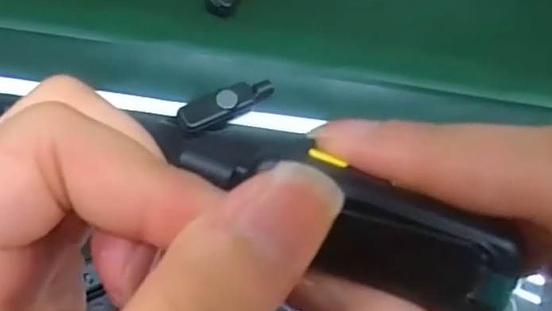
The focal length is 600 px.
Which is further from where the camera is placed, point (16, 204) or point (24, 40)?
point (24, 40)

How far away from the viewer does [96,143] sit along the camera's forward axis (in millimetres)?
90

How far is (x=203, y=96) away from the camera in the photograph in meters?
0.342

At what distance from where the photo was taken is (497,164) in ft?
0.307

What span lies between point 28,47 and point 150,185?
297mm

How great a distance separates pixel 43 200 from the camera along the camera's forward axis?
8.9cm

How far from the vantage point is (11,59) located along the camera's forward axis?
1.112 feet

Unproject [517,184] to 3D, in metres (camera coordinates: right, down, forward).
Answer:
(0.034, 0.004, 0.092)

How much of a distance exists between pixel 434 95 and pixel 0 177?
13.06 inches

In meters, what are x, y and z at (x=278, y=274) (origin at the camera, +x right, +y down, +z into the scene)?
(0.000, 0.017, 0.087)

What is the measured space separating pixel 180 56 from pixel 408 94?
14.2 cm

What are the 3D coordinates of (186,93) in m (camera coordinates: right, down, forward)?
(-0.052, -0.036, 0.343)

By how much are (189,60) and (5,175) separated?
0.918 ft

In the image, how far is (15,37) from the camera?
1.154ft

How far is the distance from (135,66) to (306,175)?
28.5cm

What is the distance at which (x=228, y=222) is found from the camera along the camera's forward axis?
0.085 metres

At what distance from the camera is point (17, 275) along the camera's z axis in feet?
0.305

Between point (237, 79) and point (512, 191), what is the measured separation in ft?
0.886

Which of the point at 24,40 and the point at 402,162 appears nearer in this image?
the point at 402,162

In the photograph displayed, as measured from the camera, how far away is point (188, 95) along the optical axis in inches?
13.51
